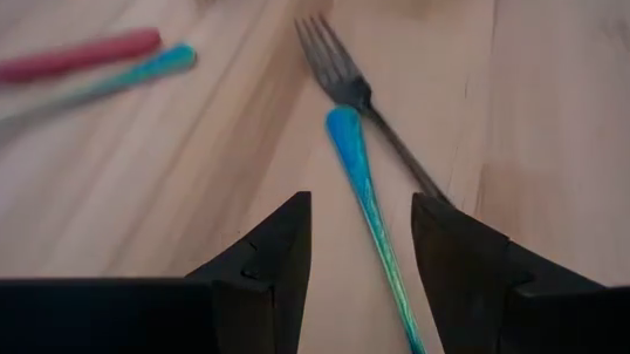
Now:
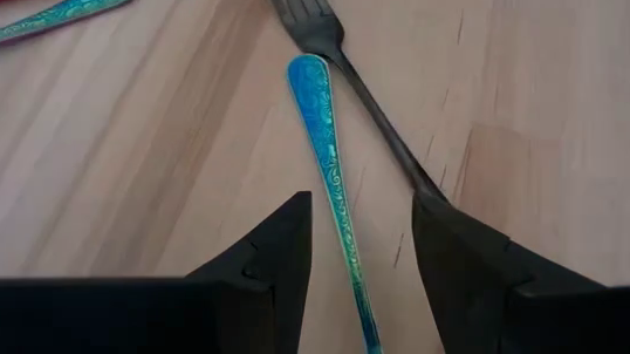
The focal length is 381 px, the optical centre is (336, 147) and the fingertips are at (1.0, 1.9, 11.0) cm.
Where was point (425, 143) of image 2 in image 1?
[446, 176]
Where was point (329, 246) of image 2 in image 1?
[371, 264]
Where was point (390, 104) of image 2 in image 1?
[416, 145]
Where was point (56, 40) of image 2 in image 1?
[128, 96]
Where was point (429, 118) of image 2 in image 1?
[447, 156]
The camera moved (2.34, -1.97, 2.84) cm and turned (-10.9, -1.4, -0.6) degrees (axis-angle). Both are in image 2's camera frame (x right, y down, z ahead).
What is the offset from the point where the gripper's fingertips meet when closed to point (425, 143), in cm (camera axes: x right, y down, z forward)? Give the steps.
Same point in image 1: (446, 176)
Lens distortion: small
With the camera's turn undone = (446, 176) rotated by (10.9, 1.4, 0.6) degrees = (457, 104)
Disparity in y = 104 - 143 = -39 px
Pixels from centre = 104 - 147 = -43 px
Depth = (focal length · move down - pixels from centre · move ahead) / disparity = (381 · (-1.97) - (-43) · 2.84) / (-39) = (-750.57 - (-122.12)) / (-39) = -628.45 / (-39) = 16.1 cm
Right of the camera = (x - centre x) · depth / focal length = (425 - 336) · 16.1 / 381 = 3.8 cm
Down from the camera = (y - centre y) · depth / focal length = (143 - 147) · 16.1 / 381 = -0.2 cm
Offset = (right, down, depth) - fingertips = (3.8, -0.2, 16.1) - (1.0, 1.9, 11.0) = (2.8, -2.1, 5.1) cm
Between the fingers? no
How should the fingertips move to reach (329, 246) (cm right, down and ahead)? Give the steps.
Same point in image 1: (371, 264)
Lens distortion: small
With the camera's turn undone = (371, 264) rotated by (10.9, 1.4, 0.6) degrees = (378, 189)
Disparity in y = 189 - 246 = -57 px
Pixels from centre = 189 - 147 = 42 px
Depth = (focal length · move down - pixels from centre · move ahead) / disparity = (381 · (-1.97) - 42 · 2.84) / (-57) = (-750.57 - 119.28) / (-57) = -869.85 / (-57) = 15.3 cm
Right of the camera = (x - centre x) · depth / focal length = (329 - 336) · 15.3 / 381 = -0.3 cm
Down from the camera = (y - centre y) · depth / focal length = (246 - 147) · 15.3 / 381 = 4.0 cm
Offset = (right, down, depth) - fingertips = (-0.3, 4.0, 15.3) - (1.0, 1.9, 11.0) = (-1.3, 2.1, 4.3) cm
Between the fingers? no
